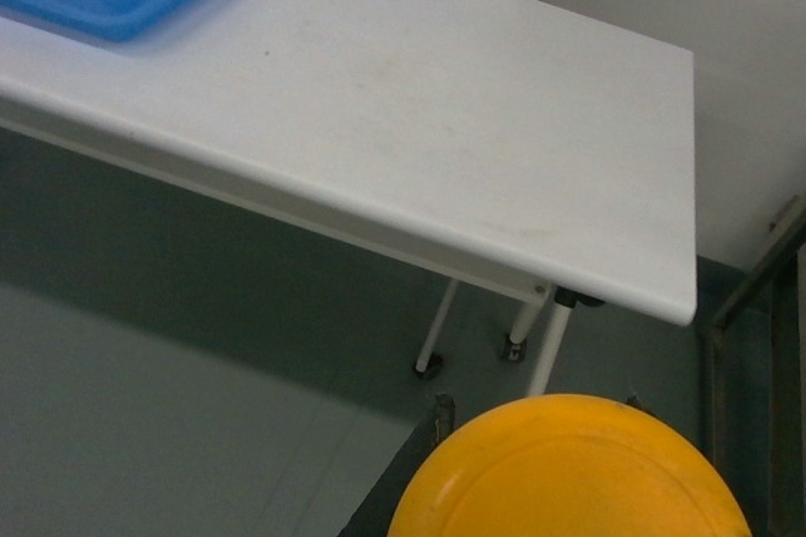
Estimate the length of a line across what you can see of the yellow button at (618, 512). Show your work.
Physical span ≈ 4.0 cm
Edges: (396, 512), (741, 512)
Span in the image = 741 - 396 = 345 px
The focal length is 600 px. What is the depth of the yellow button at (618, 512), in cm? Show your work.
Distance = focal length · physical span / span in the image = 600 · 4.0 / 345 = 7.0 cm
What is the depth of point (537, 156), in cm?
57.7
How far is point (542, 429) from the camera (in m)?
0.068
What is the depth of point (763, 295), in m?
1.284
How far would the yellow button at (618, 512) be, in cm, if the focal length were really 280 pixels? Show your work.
Distance = focal length · physical span / span in the image = 280 · 4.0 / 345 = 3.2 cm
